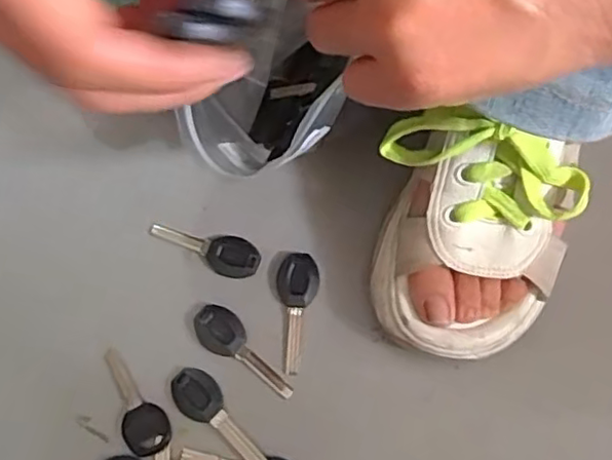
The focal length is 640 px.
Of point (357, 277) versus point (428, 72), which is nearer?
point (428, 72)

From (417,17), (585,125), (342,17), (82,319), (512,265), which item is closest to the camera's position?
(417,17)

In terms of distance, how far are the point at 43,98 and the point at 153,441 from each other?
0.806 ft

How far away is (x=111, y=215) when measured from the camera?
420 mm

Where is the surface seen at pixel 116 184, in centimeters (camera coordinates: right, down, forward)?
(-12.8, -3.1, 42.6)

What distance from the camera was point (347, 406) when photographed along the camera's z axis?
1.344 feet

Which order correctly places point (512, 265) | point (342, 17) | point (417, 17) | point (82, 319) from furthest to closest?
1. point (82, 319)
2. point (512, 265)
3. point (342, 17)
4. point (417, 17)

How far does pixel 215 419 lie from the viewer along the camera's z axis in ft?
1.205

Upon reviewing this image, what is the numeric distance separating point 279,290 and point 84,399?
0.454 feet

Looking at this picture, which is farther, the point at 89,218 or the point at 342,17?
the point at 89,218

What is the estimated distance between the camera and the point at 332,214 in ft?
1.354

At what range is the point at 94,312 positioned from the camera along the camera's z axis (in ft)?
1.324

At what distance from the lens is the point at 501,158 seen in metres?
0.330

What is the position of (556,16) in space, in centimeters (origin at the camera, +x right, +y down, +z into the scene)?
(6.5, -5.6, 17.1)

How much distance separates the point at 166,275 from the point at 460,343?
0.184 meters

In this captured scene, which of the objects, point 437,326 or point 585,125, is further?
point 437,326

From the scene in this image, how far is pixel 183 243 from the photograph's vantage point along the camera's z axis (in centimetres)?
40.7

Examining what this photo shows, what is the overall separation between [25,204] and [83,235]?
0.157 ft

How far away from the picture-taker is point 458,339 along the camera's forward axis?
0.350 meters

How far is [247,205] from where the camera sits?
1.344ft

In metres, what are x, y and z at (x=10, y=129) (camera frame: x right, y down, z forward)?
(-0.206, -0.070, 0.436)

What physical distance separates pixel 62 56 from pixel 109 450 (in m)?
0.279

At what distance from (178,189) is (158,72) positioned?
0.852ft
